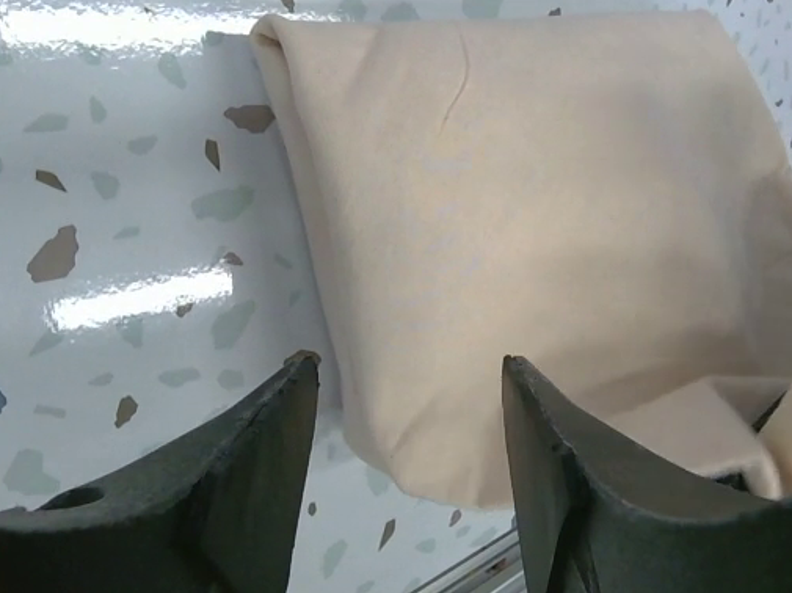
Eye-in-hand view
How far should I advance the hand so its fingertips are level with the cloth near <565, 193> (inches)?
5.1 in along the approach axis.
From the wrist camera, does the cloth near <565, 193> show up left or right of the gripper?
Going by the photo, right.
